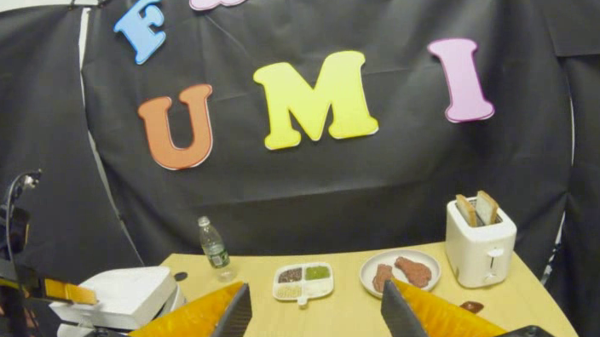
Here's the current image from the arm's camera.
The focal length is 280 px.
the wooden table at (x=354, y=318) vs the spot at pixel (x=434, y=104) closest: wooden table at (x=354, y=318)
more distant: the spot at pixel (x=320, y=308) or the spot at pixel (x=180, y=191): spot at pixel (x=180, y=191)
